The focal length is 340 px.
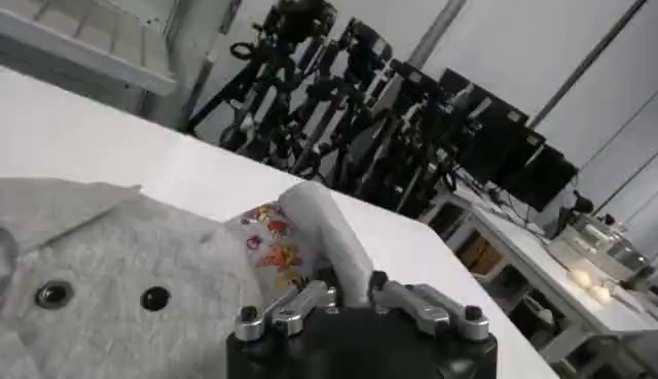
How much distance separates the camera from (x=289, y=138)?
1074 millimetres

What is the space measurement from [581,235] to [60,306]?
1678mm

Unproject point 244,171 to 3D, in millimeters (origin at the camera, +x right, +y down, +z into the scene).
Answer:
(-116, -30, 459)

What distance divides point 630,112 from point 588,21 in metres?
1.296

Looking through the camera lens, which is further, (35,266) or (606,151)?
(606,151)

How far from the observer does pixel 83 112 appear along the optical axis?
1.162ft

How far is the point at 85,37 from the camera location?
67.6cm

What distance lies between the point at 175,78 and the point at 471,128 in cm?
107.4

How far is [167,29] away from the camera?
0.954 metres

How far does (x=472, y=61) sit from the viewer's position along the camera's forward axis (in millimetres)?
1877

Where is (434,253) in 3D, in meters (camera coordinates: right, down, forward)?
(0.192, 0.110, 0.624)

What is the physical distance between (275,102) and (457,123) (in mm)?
833

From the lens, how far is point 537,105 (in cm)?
235.4

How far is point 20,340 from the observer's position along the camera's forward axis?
17.0 centimetres

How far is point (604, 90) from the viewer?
2.515m

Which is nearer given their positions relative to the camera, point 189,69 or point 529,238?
point 189,69

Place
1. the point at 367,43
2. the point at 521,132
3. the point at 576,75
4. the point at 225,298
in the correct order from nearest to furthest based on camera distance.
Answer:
the point at 225,298 → the point at 367,43 → the point at 521,132 → the point at 576,75

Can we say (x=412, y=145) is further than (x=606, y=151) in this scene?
No

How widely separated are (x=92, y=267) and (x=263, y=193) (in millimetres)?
235

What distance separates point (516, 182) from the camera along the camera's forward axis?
1.757m

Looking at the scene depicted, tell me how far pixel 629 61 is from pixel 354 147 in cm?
241.4

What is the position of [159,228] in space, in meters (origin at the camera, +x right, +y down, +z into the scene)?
(-0.140, 0.028, 0.278)

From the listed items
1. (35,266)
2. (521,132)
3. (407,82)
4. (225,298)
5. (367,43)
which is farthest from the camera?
(521,132)
